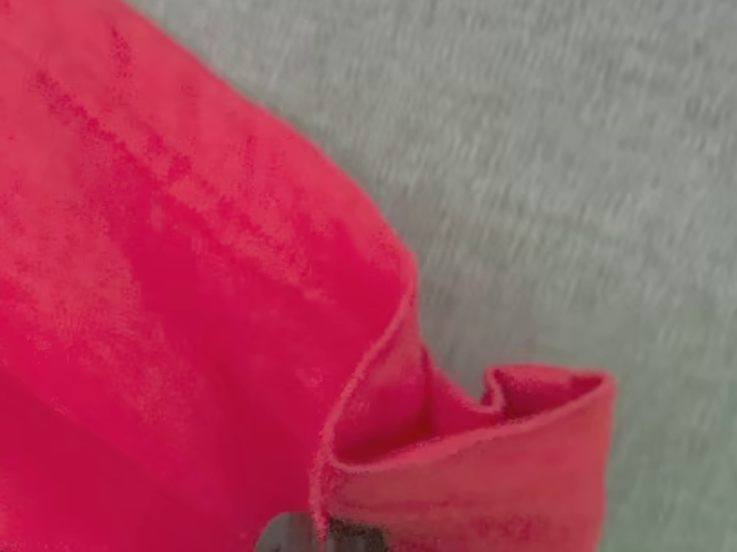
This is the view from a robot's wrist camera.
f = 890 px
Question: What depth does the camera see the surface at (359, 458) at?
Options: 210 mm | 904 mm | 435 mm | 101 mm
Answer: 101 mm

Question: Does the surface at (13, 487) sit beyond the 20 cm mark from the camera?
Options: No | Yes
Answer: No

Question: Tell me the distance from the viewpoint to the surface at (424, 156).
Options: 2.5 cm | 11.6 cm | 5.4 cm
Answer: 11.6 cm

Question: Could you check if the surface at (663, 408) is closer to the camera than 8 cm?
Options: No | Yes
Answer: No

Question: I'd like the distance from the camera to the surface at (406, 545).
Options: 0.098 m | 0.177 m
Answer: 0.098 m

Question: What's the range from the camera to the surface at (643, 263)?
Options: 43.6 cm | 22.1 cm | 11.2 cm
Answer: 11.2 cm

